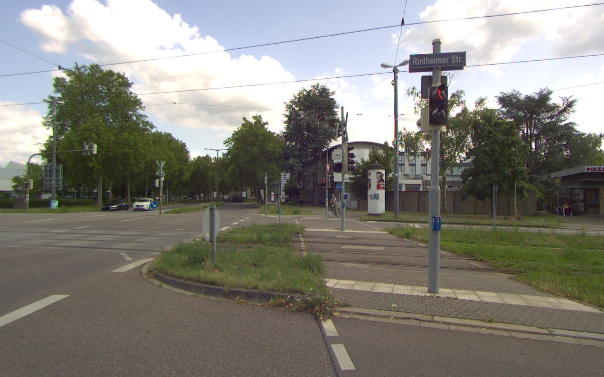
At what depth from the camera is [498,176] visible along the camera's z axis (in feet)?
87.9

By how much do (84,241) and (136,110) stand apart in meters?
43.9

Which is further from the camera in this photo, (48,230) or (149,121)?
(149,121)

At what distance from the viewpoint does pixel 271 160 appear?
50.0m

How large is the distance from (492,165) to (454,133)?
16.1ft

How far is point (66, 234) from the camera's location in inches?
496

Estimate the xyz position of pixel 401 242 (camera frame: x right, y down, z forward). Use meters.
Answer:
(3.07, 1.62, 10.68)

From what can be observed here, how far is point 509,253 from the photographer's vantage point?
856cm

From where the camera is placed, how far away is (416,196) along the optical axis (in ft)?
125

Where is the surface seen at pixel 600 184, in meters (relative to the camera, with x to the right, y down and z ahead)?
(24.43, -0.28, 28.16)

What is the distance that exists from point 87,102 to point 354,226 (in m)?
45.5

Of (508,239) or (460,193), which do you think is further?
(460,193)

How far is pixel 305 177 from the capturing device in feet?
170

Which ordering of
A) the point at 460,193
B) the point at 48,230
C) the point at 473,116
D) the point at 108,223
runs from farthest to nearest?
the point at 460,193 > the point at 473,116 > the point at 108,223 > the point at 48,230

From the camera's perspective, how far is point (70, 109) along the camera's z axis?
43592 millimetres

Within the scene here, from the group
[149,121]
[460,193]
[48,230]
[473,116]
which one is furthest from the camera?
[149,121]

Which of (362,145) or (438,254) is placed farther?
(362,145)

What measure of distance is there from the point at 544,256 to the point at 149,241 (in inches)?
425

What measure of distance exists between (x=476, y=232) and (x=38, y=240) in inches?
562

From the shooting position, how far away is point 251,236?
11.4 metres

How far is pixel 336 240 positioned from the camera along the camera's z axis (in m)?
11.2

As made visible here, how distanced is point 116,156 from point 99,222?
33.2 m

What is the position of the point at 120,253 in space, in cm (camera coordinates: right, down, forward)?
(-440, 152, 859)
